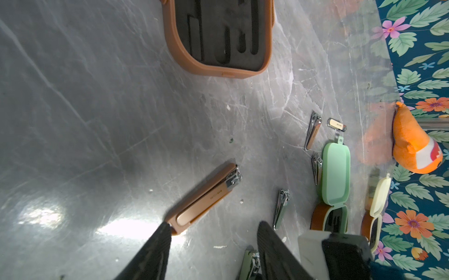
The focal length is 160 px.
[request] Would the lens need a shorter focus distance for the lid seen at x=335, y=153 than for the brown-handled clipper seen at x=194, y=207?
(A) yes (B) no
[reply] B
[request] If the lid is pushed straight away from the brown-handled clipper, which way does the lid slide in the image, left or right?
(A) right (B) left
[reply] A
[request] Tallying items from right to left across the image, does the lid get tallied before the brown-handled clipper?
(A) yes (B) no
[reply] A
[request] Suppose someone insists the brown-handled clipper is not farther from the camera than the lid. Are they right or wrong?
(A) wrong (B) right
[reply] B
